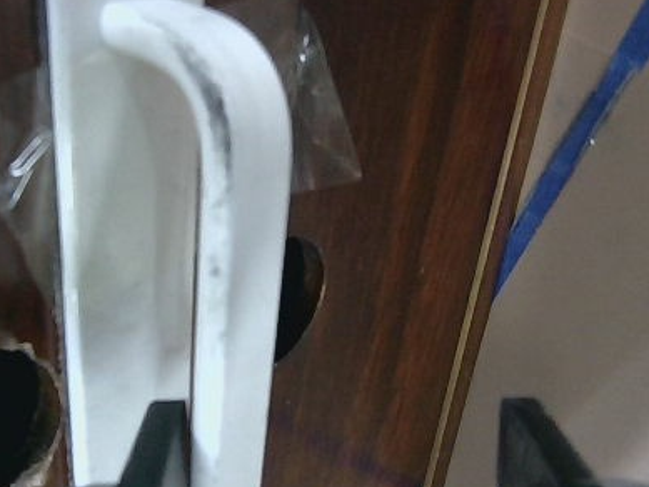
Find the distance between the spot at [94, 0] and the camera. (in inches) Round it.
Around 5 in
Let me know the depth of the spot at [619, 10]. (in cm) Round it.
Around 23 cm
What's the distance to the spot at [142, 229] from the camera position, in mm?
Around 140 mm
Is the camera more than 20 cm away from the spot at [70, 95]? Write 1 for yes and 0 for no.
0
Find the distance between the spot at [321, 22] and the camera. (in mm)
Around 163 mm
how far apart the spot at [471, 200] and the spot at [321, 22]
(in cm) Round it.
Around 10 cm
